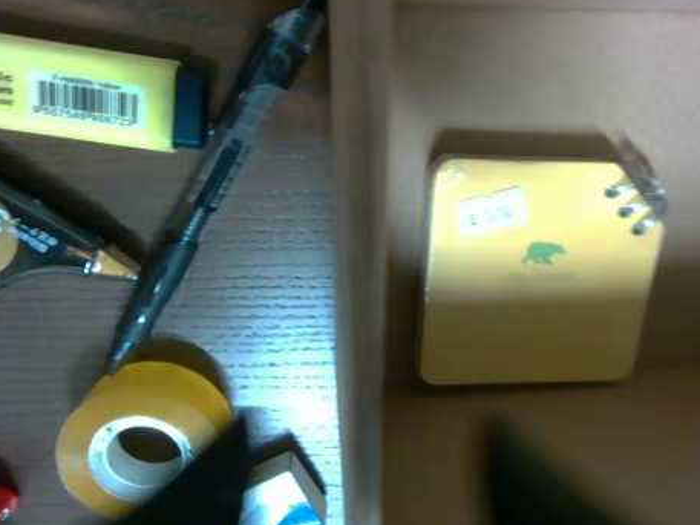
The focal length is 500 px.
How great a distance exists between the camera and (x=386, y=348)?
0.178 m

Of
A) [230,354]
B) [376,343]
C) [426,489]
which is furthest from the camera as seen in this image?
[230,354]

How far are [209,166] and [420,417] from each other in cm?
10.7

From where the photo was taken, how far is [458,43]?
5.96 inches

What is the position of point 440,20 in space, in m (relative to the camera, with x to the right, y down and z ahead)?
(0.027, -0.073, 0.149)

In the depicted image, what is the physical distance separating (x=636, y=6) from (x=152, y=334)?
19.2 centimetres

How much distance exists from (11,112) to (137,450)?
0.387ft

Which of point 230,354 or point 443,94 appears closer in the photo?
point 443,94

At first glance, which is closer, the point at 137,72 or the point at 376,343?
the point at 376,343

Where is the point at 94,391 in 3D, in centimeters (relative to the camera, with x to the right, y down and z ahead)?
(-8.6, 4.3, 16.9)

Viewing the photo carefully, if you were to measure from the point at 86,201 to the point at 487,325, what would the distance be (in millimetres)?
137

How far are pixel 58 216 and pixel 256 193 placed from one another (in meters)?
0.059

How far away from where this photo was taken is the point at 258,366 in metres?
0.183

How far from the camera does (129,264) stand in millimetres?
161

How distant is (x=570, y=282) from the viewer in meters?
0.164

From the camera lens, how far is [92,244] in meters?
0.153

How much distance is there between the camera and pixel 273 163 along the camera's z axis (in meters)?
0.159

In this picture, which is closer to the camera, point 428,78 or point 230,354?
point 428,78

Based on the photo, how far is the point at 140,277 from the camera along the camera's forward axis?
16.6 centimetres

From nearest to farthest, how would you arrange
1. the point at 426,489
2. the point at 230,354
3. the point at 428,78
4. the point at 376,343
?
the point at 376,343 < the point at 426,489 < the point at 428,78 < the point at 230,354

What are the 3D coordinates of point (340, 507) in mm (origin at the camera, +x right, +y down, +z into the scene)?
(-4, 102, 207)

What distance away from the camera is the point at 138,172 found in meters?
0.157

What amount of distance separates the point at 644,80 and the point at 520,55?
4.3cm
